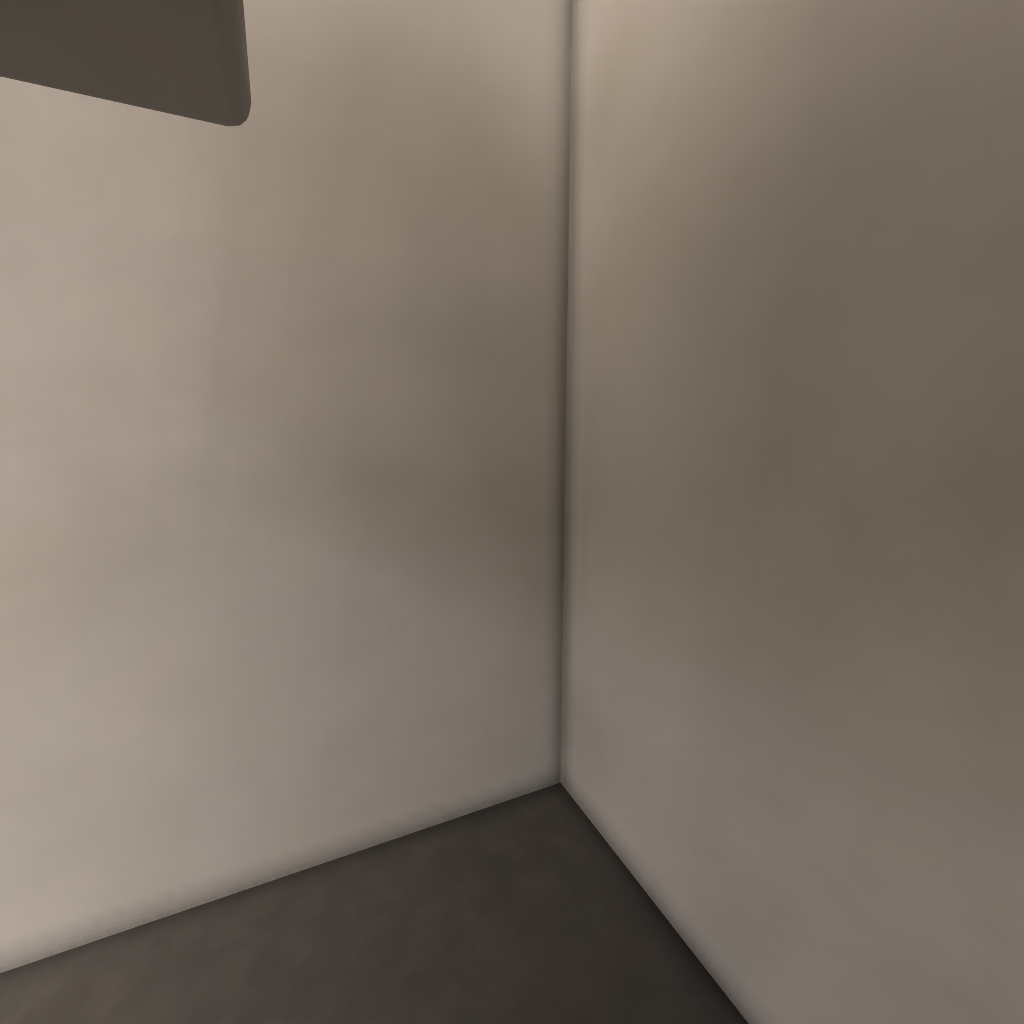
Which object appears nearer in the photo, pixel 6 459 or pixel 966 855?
pixel 966 855

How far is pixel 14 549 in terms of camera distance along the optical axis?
20.10 inches

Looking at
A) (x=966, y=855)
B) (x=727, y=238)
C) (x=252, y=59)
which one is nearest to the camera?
(x=966, y=855)

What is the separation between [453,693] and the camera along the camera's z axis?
2.455 feet

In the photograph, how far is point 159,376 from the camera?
0.540 m

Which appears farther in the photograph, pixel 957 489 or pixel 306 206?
pixel 306 206

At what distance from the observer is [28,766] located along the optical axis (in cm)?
54.3

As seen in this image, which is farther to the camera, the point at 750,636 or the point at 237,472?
the point at 237,472

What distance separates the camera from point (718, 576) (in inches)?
19.89

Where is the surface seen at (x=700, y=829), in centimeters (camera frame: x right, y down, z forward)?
(21.4, 36.1, 55.5)

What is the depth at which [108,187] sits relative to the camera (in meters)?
0.499

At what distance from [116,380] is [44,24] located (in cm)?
46.2

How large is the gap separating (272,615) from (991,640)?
68.8 cm

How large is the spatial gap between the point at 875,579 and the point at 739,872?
35.5 cm

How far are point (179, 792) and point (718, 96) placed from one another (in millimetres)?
975

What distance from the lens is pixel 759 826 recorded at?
0.480 metres

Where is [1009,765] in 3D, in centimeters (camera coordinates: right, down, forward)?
(31.1, 15.8, 30.5)

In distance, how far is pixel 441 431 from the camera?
2.232 ft

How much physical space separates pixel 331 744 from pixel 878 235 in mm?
805

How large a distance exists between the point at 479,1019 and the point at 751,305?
771 mm

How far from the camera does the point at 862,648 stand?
1.247 ft

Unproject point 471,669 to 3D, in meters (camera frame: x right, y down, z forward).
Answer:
(-0.063, 0.244, 0.755)

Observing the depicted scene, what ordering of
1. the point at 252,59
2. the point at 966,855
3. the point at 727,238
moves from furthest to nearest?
the point at 252,59, the point at 727,238, the point at 966,855
